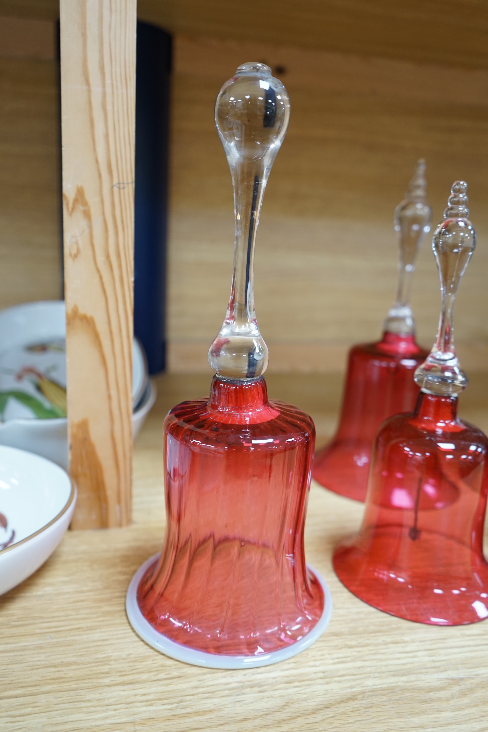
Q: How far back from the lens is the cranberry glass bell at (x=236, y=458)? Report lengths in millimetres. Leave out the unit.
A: 458
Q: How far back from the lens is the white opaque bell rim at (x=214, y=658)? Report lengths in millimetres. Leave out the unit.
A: 461
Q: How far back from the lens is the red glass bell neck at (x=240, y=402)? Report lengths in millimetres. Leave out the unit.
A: 475
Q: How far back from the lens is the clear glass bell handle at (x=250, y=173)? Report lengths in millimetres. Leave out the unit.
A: 449
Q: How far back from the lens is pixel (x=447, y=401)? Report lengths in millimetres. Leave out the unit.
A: 525
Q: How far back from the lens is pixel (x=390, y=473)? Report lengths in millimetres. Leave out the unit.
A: 539
